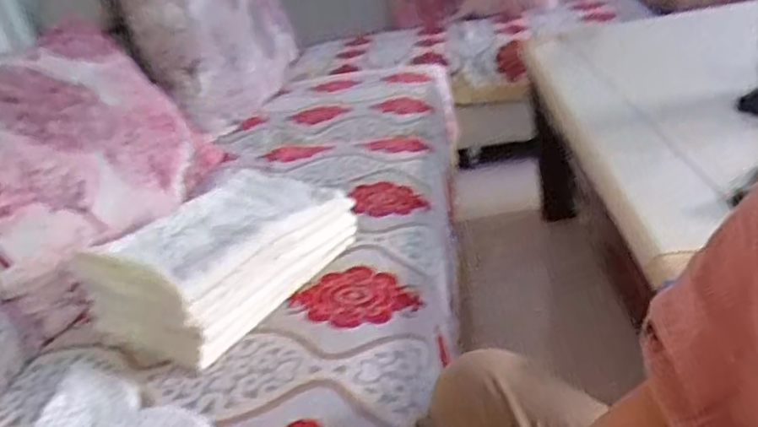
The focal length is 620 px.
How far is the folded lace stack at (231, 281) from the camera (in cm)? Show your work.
Opposite edges: (98, 331), (353, 202)
True span ≈ 38.0 cm
Span in pixels = sqrt((353 - 98)^2 + (331 - 202)^2) = 286 px
Depth = focal length * true span / span in pixels = 620 * 38.0 / 286 = 82.4 cm
